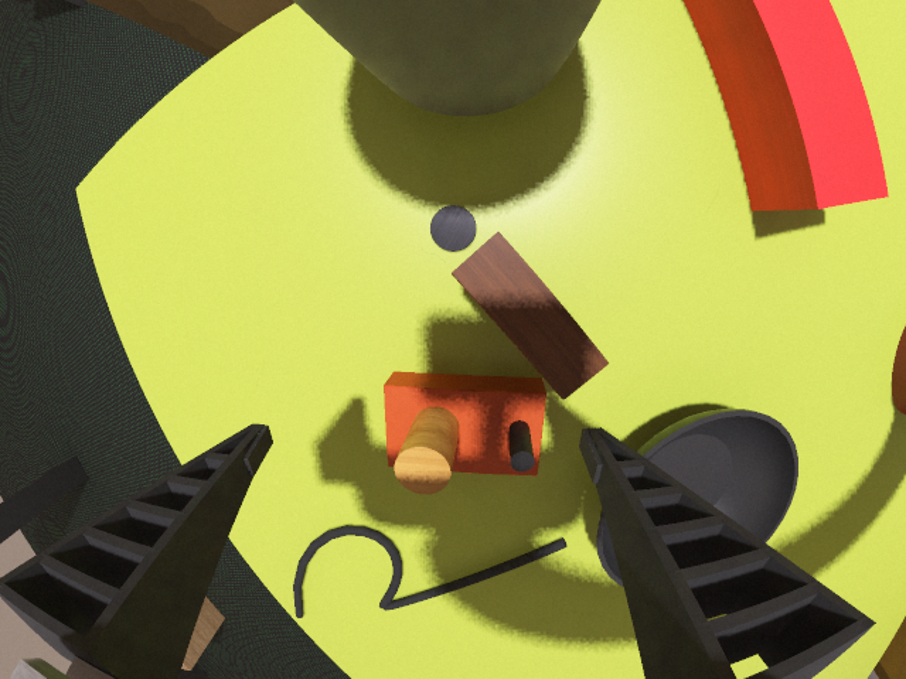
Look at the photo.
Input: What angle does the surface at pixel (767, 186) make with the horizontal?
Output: 90°
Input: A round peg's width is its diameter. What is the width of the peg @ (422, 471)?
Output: 0.9 inches
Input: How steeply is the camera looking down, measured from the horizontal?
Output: 74°
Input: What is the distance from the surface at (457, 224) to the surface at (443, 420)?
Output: 3.5 inches
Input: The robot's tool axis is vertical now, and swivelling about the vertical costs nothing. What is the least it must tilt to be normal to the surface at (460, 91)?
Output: 87°
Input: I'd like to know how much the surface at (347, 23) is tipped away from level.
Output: 89°
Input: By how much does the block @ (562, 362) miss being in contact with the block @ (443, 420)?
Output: 0.4 inches
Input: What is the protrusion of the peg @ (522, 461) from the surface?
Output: 1.1 inches
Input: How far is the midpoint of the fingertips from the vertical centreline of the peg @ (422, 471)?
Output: 1.3 inches
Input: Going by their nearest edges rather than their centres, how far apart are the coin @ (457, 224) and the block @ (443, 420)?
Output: 2.4 inches
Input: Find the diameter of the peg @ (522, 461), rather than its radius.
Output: 0.4 inches
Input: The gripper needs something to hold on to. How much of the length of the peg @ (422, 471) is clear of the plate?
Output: 1.5 inches
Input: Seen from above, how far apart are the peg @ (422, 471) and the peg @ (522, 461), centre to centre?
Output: 1.5 inches
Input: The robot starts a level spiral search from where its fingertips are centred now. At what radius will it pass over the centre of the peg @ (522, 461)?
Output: 1.8 inches
